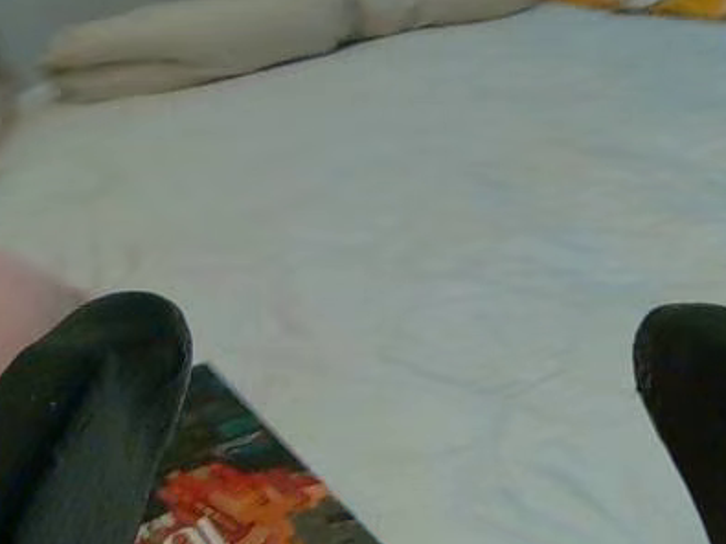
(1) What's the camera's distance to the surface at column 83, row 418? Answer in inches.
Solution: ~2.8 inches
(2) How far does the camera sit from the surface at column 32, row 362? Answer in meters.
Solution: ~0.077 meters
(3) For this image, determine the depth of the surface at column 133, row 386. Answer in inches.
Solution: ~3.3 inches
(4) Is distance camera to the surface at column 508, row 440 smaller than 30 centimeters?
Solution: no
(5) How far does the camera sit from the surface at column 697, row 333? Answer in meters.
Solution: ~0.092 meters
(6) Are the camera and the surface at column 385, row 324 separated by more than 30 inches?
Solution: no
